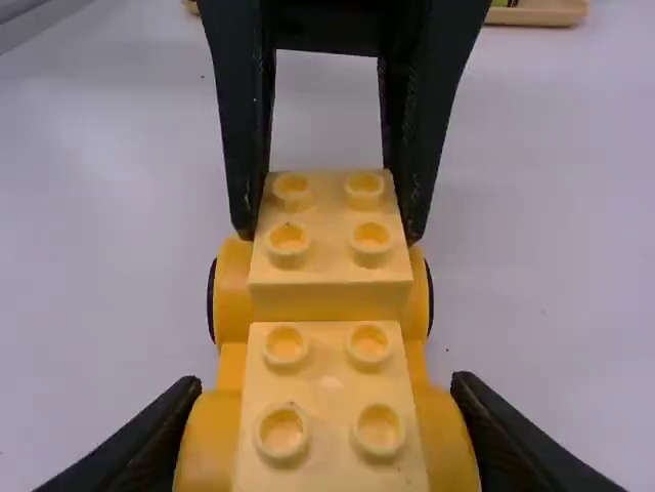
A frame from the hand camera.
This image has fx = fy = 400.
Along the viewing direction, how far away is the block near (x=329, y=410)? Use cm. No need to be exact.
7 centimetres

